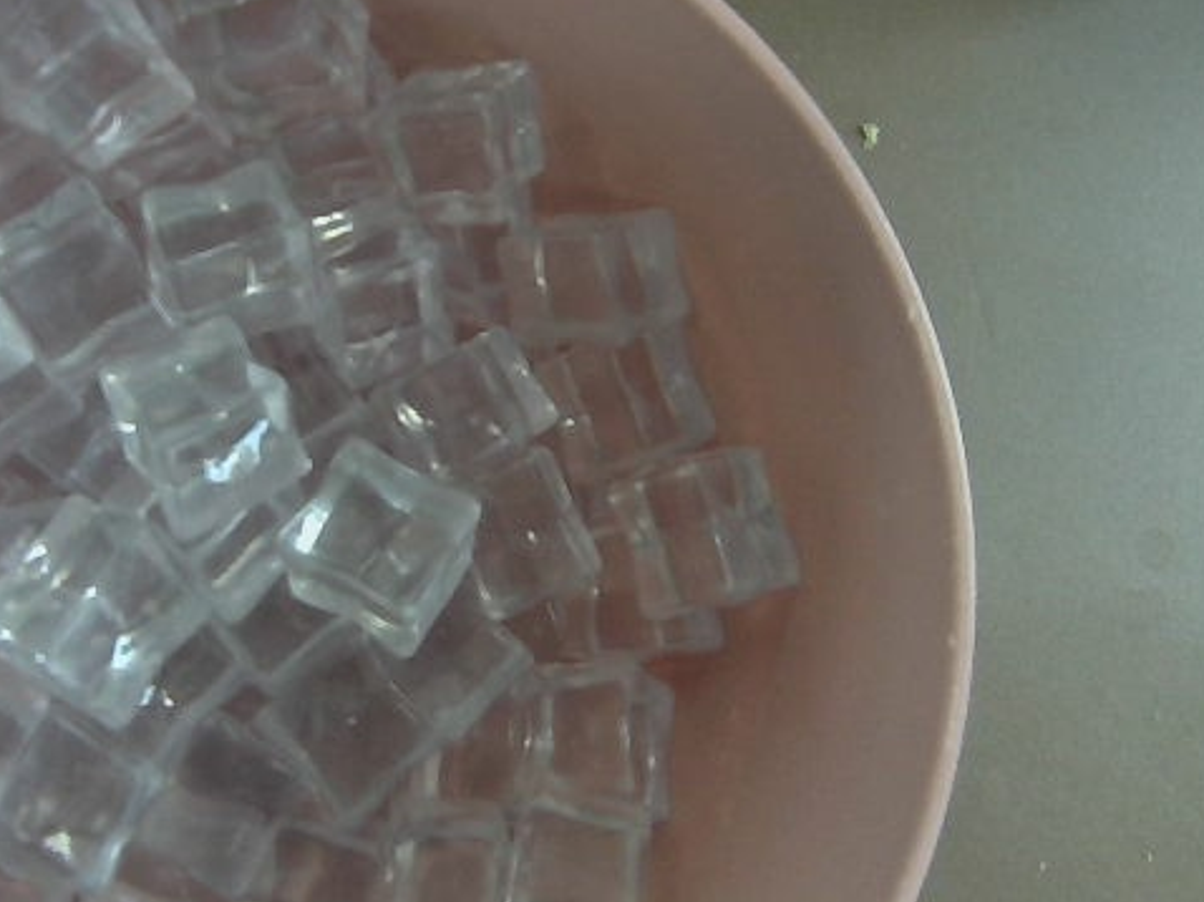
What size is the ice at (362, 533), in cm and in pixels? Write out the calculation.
Physical size ≈ 2.7 cm
Edge pixels: (307, 501), (455, 587)
Size in pixels = √((455 - 307)² + (587 - 501)²) = 171 px
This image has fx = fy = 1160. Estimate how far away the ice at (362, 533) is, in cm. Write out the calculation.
Distance from the camera = focal length × physical size / size in pixels = 1160 × 2.7 / 171 = 18.3 cm
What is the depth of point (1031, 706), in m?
0.286
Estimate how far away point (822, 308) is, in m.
0.179
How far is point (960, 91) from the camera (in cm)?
29.0
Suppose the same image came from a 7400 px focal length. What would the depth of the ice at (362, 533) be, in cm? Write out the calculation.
Distance from the camera = focal length × physical size / size in pixels = 7400 × 2.7 / 171 = 116.8 cm
